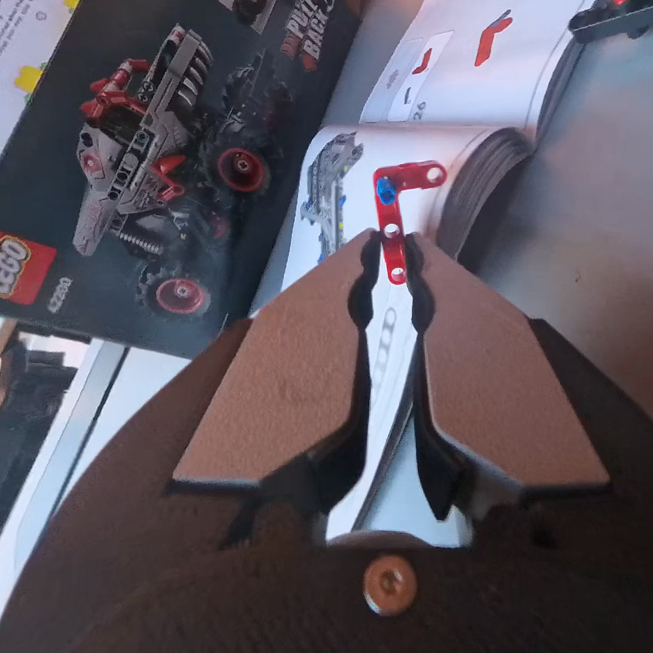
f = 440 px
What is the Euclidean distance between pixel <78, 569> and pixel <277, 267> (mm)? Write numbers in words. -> Two hundred thirty-six millimetres
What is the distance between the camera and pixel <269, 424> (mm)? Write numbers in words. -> Seventy-seven millimetres
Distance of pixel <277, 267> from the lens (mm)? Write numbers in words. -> Two hundred ninety millimetres
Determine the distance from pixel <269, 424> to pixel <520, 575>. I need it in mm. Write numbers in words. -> Forty-three millimetres
